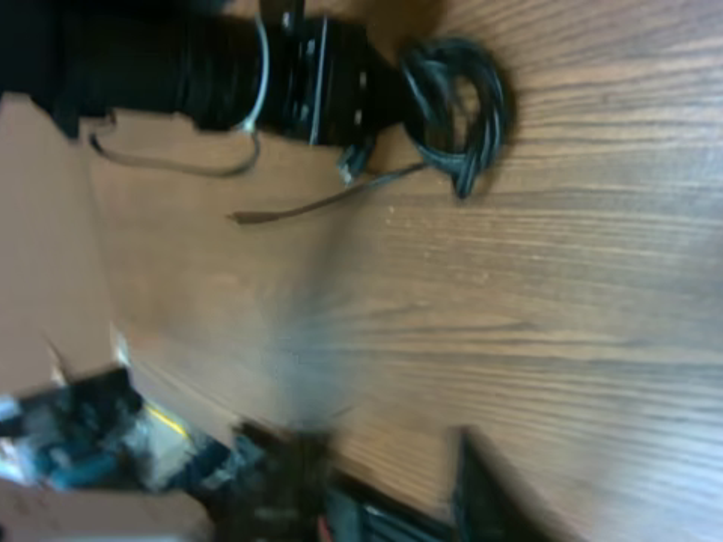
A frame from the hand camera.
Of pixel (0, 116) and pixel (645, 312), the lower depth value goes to pixel (645, 312).
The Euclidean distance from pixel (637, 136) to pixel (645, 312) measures 10.1 centimetres.
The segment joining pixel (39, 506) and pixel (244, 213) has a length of 32.3 centimetres.
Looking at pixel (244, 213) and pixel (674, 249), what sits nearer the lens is pixel (674, 249).
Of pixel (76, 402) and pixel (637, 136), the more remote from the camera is pixel (76, 402).
